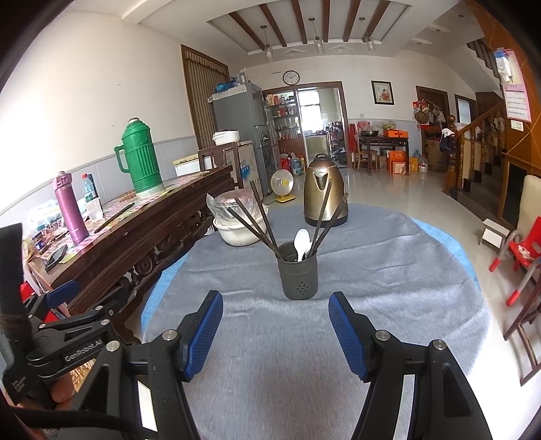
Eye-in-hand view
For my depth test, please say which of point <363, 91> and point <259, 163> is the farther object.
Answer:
point <363, 91>
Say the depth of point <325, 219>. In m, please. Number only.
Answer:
0.66
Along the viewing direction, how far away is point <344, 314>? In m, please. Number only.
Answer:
0.10
